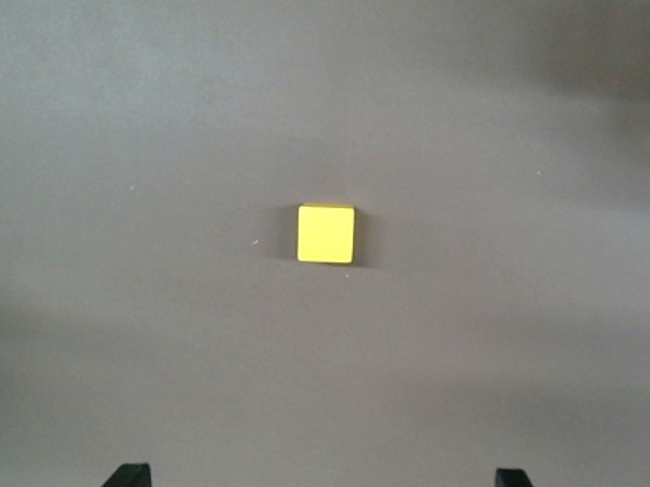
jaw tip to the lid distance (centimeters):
Not found
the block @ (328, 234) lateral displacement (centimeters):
left 2.1
